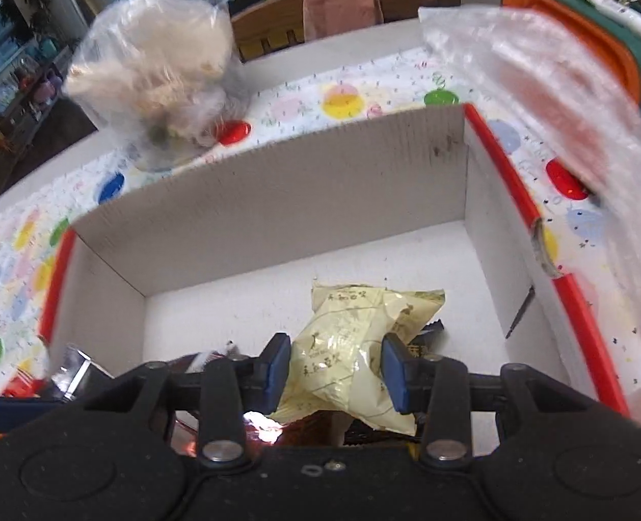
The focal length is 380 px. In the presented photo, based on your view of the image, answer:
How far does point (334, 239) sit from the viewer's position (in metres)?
0.278

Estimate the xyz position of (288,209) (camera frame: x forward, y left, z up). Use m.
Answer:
(0.250, 0.021, 0.034)

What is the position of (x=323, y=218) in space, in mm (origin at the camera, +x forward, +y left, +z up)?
(260, -2, 28)

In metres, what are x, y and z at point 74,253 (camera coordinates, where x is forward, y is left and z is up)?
(0.229, 0.175, 0.004)

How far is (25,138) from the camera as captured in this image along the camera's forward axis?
7.798 ft

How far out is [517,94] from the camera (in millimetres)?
106

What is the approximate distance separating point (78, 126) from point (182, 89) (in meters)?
2.888

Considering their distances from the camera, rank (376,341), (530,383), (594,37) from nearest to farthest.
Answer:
(530,383) < (376,341) < (594,37)

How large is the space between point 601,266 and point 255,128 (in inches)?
14.75

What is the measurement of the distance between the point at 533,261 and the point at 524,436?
0.373 feet

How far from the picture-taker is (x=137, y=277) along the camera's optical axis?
11.35 inches

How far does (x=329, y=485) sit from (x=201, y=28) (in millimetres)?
412

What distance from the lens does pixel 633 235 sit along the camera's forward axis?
84mm

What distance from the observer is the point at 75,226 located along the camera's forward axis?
231 millimetres

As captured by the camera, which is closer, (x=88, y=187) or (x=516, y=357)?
(x=516, y=357)

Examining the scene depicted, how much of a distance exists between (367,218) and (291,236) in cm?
5.5

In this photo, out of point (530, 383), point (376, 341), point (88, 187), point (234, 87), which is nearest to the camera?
point (530, 383)

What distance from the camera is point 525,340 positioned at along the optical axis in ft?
0.592

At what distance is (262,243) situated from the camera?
0.897 ft

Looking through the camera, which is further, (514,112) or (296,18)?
(296,18)

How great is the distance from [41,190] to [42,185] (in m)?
0.016

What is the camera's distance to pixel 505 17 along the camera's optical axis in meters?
0.107
